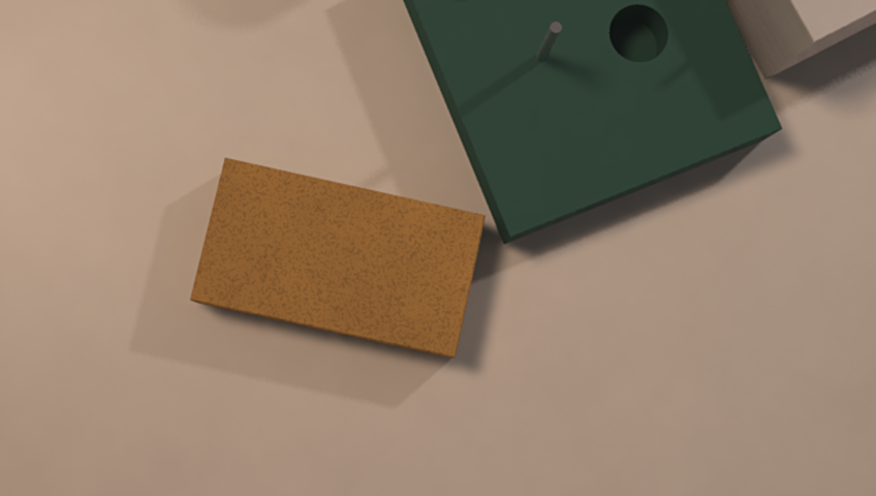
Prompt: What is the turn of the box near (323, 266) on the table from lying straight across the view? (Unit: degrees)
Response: Approximately 12 deg.

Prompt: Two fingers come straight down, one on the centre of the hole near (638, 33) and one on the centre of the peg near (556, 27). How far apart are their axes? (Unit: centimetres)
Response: Approximately 5.4 cm.

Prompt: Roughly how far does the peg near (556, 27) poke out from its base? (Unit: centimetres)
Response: Approximately 4.8 cm.

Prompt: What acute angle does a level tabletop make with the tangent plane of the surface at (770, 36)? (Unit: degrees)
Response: Approximately 90 deg.

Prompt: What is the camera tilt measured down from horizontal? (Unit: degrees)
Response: Approximately 83 deg.

